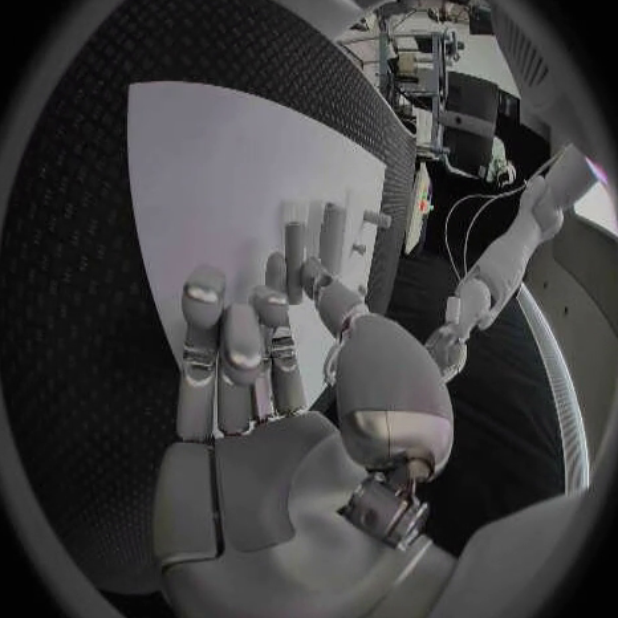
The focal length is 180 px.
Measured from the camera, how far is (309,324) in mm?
229

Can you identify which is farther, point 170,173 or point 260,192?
point 260,192

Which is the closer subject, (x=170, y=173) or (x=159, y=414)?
(x=170, y=173)

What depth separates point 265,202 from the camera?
0.13 meters

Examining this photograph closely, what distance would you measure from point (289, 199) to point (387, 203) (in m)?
0.32

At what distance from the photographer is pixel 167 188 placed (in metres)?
0.07

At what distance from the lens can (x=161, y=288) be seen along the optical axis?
0.09 m

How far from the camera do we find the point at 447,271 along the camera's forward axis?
1.85m

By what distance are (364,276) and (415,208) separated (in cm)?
128.3

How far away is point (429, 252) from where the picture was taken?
7.078 feet

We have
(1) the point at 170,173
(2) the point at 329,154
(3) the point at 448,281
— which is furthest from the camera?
(3) the point at 448,281

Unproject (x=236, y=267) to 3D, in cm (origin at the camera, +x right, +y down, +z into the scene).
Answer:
(-5.5, -2.6, 12.7)

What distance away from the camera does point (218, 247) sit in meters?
0.11

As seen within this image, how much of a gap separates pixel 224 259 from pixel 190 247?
2.7 cm

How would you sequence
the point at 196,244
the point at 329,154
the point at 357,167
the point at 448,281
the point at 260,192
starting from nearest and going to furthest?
1. the point at 196,244
2. the point at 260,192
3. the point at 329,154
4. the point at 357,167
5. the point at 448,281

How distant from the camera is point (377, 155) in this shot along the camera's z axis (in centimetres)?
25.7

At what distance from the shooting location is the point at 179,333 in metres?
0.10

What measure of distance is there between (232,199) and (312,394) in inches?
11.60

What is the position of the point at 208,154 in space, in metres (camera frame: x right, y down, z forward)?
(-0.061, -0.076, 0.082)

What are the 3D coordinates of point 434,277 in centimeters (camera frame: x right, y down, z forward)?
(142.8, -28.6, 171.3)

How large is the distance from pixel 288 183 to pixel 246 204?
1.74 inches

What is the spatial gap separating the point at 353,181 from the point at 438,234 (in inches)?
102.42
